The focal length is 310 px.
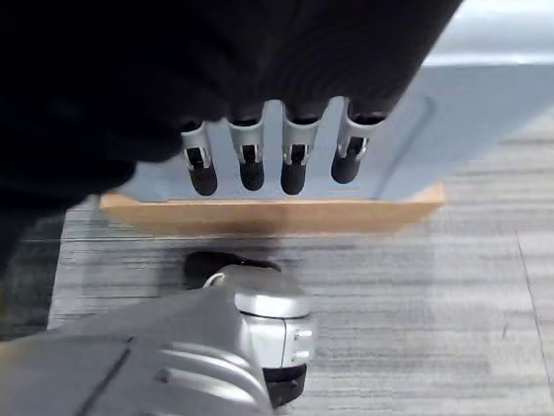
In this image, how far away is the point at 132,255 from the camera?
0.580 m

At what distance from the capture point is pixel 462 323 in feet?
1.822

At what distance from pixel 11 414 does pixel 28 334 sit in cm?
59.4

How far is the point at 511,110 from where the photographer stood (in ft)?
0.709

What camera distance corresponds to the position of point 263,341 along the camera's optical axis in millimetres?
274

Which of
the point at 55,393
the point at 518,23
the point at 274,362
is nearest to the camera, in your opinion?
the point at 55,393

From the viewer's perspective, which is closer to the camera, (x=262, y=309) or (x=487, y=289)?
(x=262, y=309)

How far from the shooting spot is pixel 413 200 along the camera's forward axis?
1.380 feet

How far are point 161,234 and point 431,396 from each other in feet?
1.786

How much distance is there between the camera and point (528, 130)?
637 millimetres

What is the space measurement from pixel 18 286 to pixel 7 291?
0.070ft

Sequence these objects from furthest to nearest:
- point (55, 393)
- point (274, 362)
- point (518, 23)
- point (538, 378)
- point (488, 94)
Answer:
point (538, 378)
point (274, 362)
point (488, 94)
point (518, 23)
point (55, 393)

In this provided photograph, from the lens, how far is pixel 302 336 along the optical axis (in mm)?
289

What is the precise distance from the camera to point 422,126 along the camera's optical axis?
238mm

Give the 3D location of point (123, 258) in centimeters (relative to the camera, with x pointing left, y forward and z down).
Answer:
(29.6, 57.9, 9.7)

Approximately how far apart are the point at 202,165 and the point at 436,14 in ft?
0.528

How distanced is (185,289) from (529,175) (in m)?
0.665

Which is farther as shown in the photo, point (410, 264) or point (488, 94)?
point (410, 264)

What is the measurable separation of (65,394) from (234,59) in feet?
0.441

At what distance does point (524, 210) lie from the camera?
23.50 inches

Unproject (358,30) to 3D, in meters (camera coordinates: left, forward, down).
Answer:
(-0.016, 0.066, -0.035)

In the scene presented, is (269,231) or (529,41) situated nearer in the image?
(529,41)

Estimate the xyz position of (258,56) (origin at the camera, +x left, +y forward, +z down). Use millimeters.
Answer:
(4, 67, -32)
